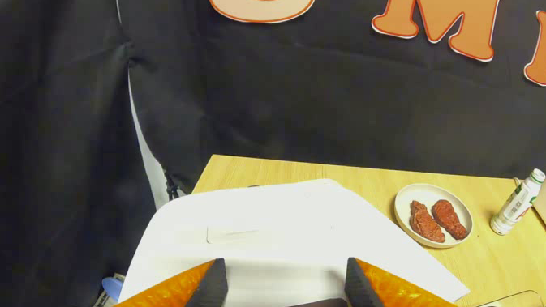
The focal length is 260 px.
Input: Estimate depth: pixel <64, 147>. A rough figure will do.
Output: 0.48 metres
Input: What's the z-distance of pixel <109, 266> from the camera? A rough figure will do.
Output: 0.68 metres
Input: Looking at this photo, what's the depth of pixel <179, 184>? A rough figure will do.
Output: 0.97 metres
